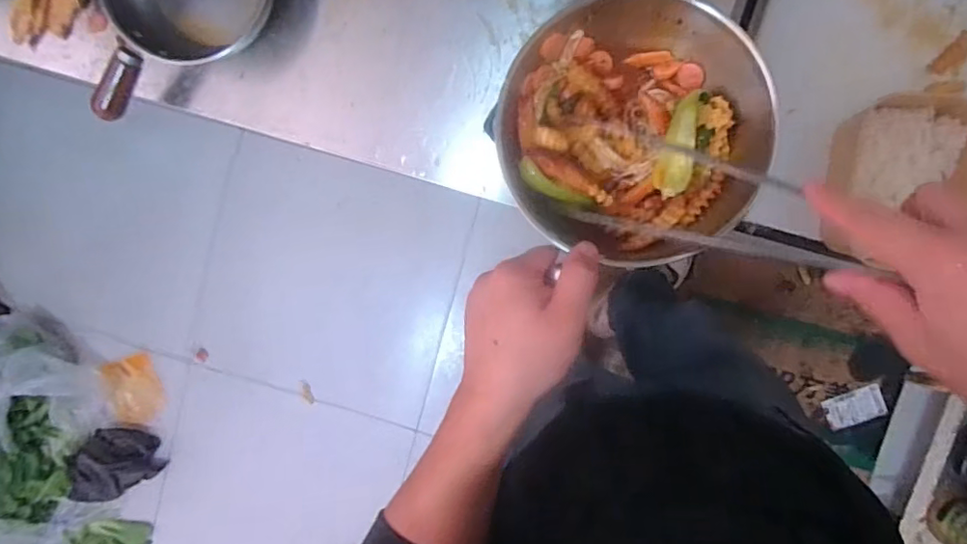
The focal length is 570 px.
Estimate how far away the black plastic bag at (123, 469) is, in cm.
142.7
